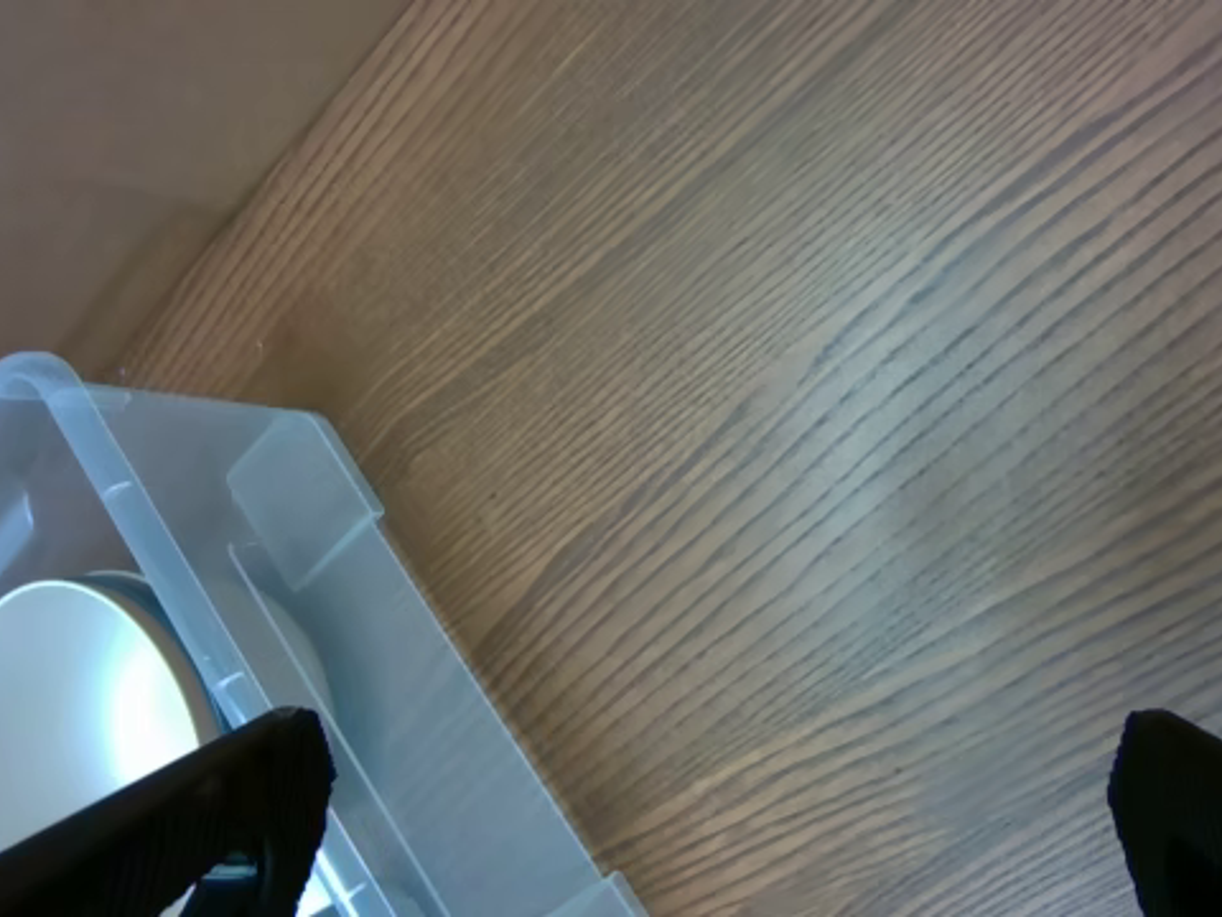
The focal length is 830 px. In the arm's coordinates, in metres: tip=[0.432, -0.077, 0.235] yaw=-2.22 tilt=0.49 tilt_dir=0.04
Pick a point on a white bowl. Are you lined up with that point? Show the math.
White bowl: at (80, 711)
Where the gripper would land: (910, 515)
Gap right in the picture ~ -0.373 m
Gap up in the picture ~ -0.105 m
Picture right, in the arm's axes = (cos(yaw), sin(yaw)) = (cos(-2.22), sin(-2.22)) = (-0.605, -0.797)
Picture up, in the arm's axes = (-sin(yaw), cos(yaw)) = (0.797, -0.605)
Move = gap right * picture right + gap up * picture up = -0.373 * (-0.605, -0.797) + (-0.105) * (0.797, -0.605) = (0.142, 0.361) m
Goal = tip + move = (0.432, -0.077) + (0.142, 0.361) = (0.574, 0.284) m
Distance to move = sqrt(0.142**2 + 0.361**2) = 0.388 m
Lined up (within 0.02 m)? 0.388 >= 0.02, so no
